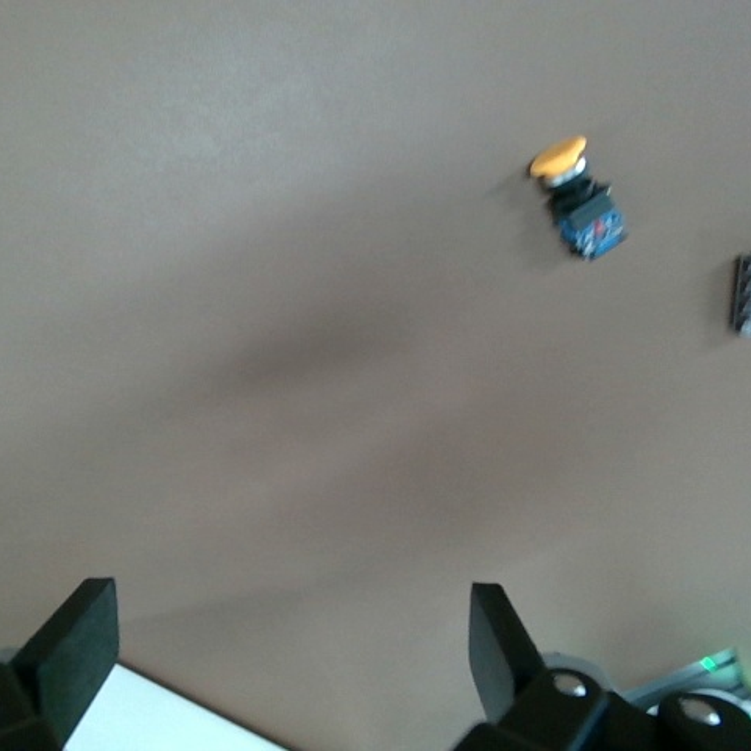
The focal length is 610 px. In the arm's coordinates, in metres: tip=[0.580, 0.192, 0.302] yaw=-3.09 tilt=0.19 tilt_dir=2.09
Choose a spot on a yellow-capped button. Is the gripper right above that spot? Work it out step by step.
Yellow-capped button: at (556, 160)
Where the gripper would land: (284, 343)
Gap right in the image ≈ 0.190 m
Gap up in the image ≈ 0.127 m
Image right, in the arm's axes = (cos(yaw), sin(yaw)) = (cos(-3.09), sin(-3.09)) = (-0.999, -0.052)
Image up, in the arm's axes = (-sin(yaw), cos(yaw)) = (0.052, -0.999)
Move = gap right × image right + gap up × image up = 0.190 × (-0.999, -0.052) + 0.127 × (0.052, -0.999) = (-0.183, -0.137) m
Target = tip + move = (0.580, 0.192) + (-0.183, -0.137) = (0.397, 0.055) m
Distance to move = √((-0.183)² + (-0.137)²) = 0.229 m
Lined up (within 0.02 m)? 0.229 ≥ 0.02, so no
